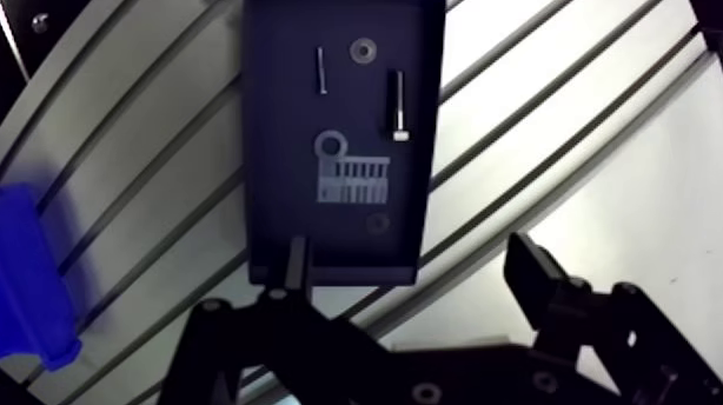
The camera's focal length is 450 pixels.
Measure the straight-line distance from the surface at (375, 99) to the washer at (360, 50). [centimeters] Roughly is fine.
=> around 4 cm
Work out how far the thinner pin at (322, 67) is from the camera's viewpoint. [centimeters] Roughly is fine.
=> around 29 cm
please estimate depth for the surface at (139, 57)
[centimeters] Roughly is fine.
=> around 28 cm
What's the camera's distance to the printed label at (353, 180)? [centimeters] Roughly is fine.
=> around 33 cm
For this image, determine the depth of the surface at (68, 86). [centimeters] Roughly is fine.
=> around 28 cm
